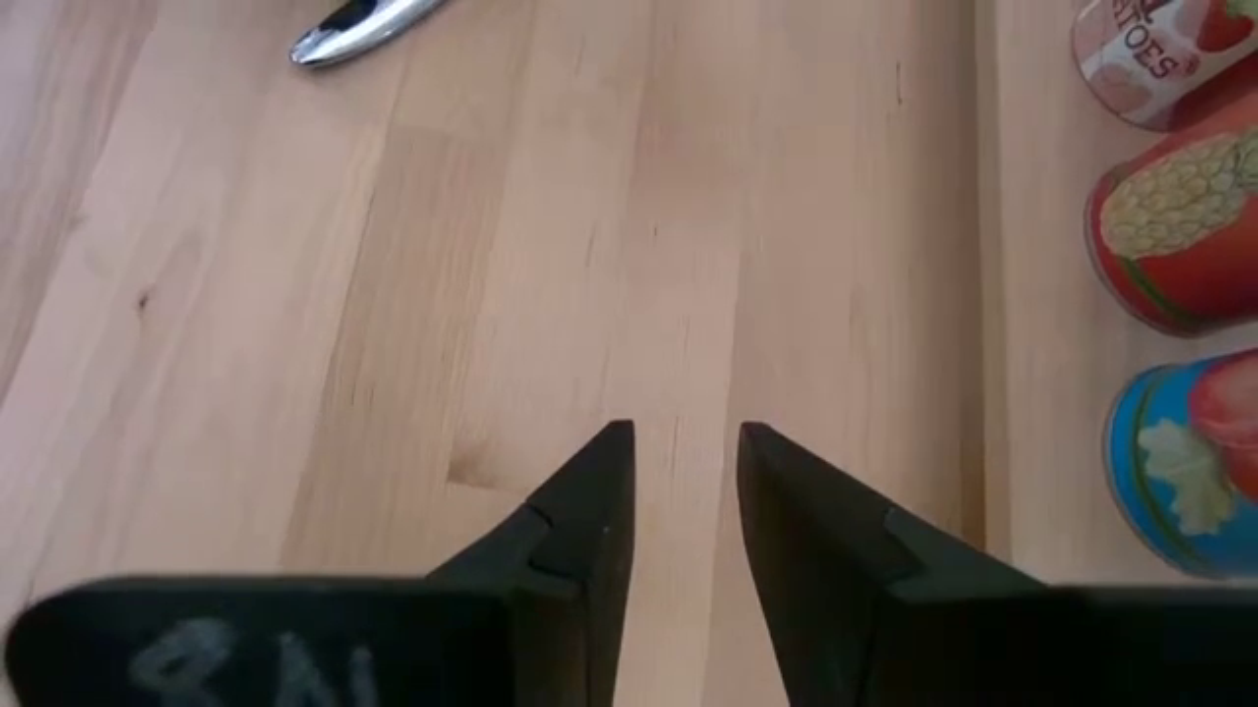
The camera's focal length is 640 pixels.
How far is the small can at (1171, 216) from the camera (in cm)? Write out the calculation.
True span ≈ 6.3 cm
Edge pixels: (1171, 138), (1171, 332)
Span in the image = 332 − 138 = 194 px
Distance from the camera = focal length × true span / span in the image = 640 × 6.3 / 194 = 20.8 cm
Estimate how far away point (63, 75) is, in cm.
23.2
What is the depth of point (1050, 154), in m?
0.230
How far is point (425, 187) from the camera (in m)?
0.241
